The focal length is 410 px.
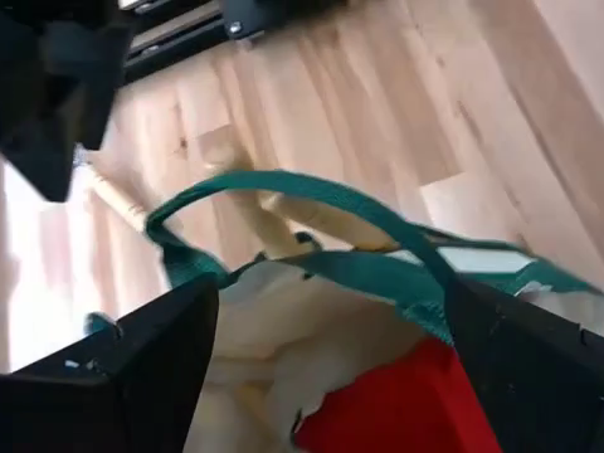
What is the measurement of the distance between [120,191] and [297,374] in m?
0.239

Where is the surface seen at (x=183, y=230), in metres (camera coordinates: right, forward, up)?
(-0.103, 0.351, -0.004)

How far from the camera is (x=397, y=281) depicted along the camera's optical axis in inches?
6.17

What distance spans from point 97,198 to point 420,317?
1.114 ft

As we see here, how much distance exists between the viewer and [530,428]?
0.074 m

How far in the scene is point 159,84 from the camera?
40.0 centimetres

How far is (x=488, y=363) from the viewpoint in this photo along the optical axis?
8.7 cm

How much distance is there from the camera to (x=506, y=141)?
0.301 m

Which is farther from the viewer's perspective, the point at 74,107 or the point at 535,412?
the point at 74,107

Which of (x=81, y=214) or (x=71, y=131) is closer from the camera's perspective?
(x=71, y=131)

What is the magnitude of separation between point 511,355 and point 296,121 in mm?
299

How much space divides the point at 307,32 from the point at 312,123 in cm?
9.4

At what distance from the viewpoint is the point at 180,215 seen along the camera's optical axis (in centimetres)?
35.5

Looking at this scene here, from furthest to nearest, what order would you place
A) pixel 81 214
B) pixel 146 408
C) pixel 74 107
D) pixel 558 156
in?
1. pixel 81 214
2. pixel 558 156
3. pixel 74 107
4. pixel 146 408

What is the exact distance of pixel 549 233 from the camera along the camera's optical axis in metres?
0.278

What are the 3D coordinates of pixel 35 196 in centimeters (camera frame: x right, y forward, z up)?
(-26.8, 40.4, 3.0)

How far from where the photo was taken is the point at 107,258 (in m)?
0.363
